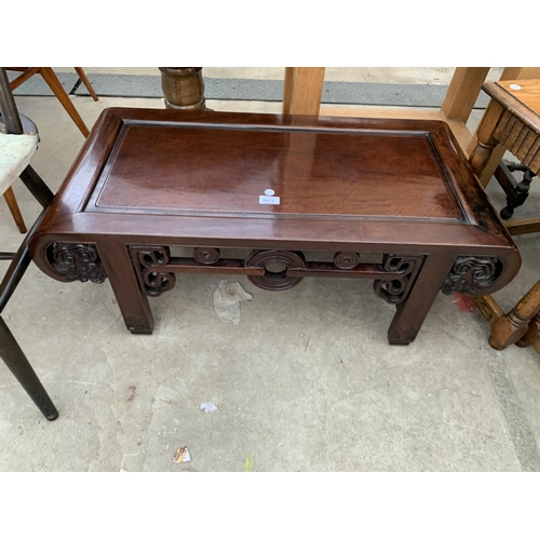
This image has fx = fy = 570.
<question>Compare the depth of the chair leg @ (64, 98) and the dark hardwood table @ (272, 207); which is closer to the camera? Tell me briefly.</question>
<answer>That's the dark hardwood table.</answer>
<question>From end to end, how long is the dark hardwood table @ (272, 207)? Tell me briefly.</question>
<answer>Around 0.86m long.</answer>
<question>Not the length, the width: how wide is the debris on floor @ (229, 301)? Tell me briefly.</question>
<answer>Around 0.08m, I'd say.</answer>
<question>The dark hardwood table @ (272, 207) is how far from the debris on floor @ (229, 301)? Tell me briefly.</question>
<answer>It comes to 0.34m.</answer>
